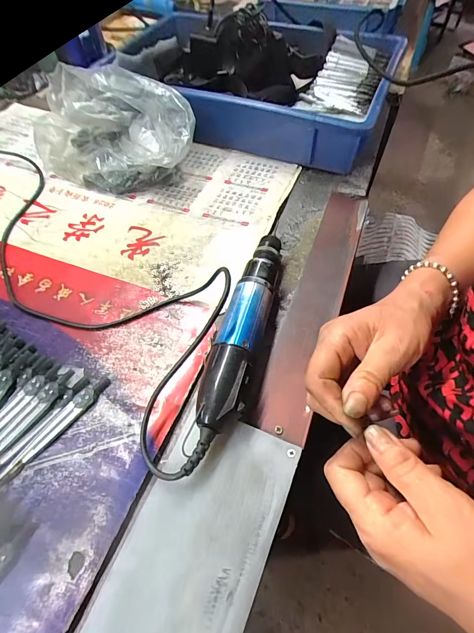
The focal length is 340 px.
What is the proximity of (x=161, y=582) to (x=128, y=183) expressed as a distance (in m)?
0.422

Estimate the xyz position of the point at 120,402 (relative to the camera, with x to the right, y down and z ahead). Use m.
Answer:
(-0.103, 0.076, 0.300)

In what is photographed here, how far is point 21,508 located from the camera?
25.5 cm

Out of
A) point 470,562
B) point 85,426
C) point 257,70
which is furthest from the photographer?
point 257,70

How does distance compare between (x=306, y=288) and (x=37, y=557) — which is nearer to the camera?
(x=37, y=557)

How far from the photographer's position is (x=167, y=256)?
1.291 feet

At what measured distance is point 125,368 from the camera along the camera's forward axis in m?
0.318

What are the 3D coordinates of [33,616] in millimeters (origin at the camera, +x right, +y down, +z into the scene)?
(-133, 195, 221)

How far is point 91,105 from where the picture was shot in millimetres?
450

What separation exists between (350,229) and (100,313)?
0.983 ft

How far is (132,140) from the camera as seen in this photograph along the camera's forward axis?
43.6 centimetres

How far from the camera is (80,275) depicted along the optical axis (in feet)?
1.257

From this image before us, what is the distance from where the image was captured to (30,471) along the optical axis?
270mm

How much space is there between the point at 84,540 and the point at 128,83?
0.508m

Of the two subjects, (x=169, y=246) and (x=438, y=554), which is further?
(x=169, y=246)

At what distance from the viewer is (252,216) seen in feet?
1.383

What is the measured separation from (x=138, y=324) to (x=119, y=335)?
0.021 meters

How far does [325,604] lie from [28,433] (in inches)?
29.73

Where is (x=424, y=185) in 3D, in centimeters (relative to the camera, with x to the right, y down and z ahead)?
(76.9, -53.6, 138.8)

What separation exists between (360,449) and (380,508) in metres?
0.041

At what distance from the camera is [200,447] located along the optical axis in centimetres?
25.2

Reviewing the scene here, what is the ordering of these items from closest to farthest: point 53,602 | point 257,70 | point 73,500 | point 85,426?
1. point 53,602
2. point 73,500
3. point 85,426
4. point 257,70

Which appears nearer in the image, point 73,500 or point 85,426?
point 73,500
